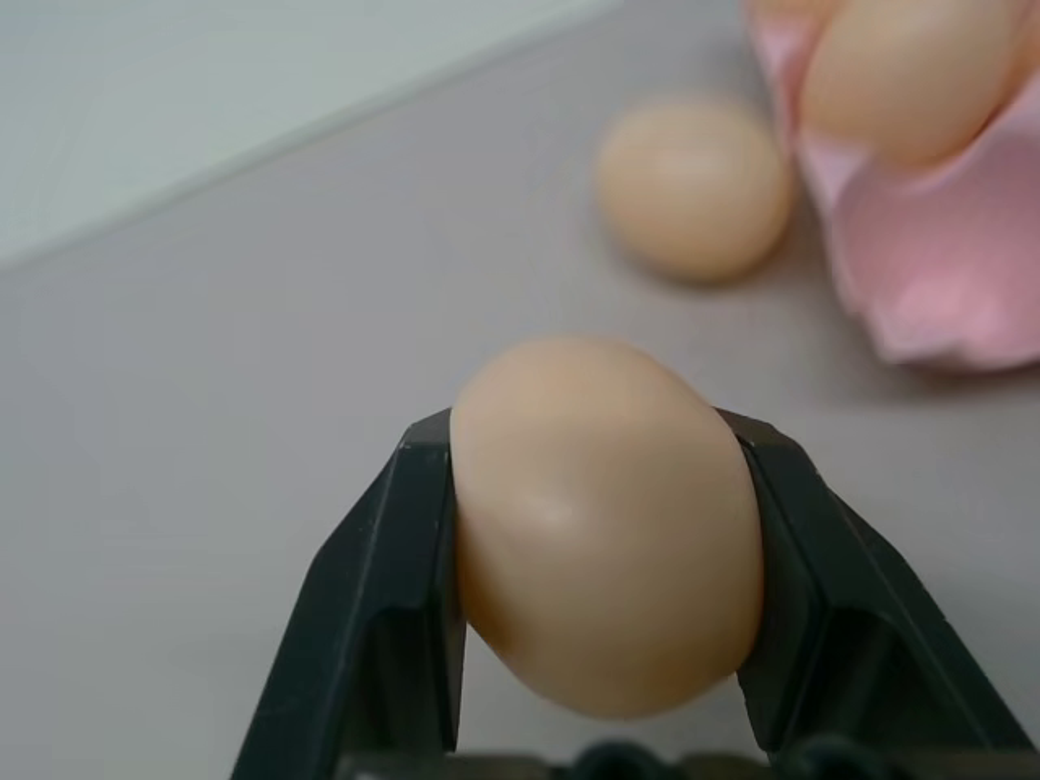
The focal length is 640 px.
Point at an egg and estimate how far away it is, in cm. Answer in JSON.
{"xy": [608, 567], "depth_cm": 6.6}
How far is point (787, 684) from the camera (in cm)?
6.5
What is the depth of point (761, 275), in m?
0.150
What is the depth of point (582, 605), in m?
0.066
